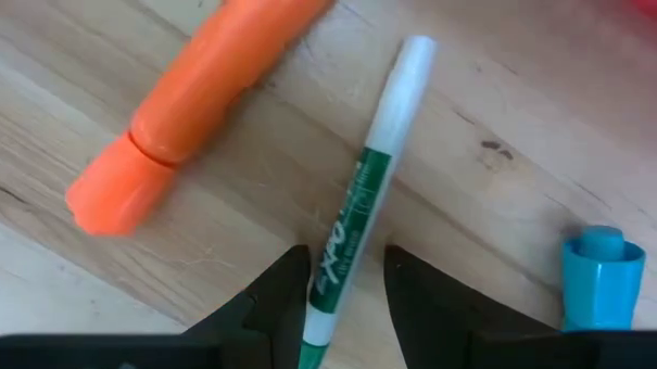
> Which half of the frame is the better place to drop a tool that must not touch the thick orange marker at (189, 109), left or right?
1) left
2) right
2)
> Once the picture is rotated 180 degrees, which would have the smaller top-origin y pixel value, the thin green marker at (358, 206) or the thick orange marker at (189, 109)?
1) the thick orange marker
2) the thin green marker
2)
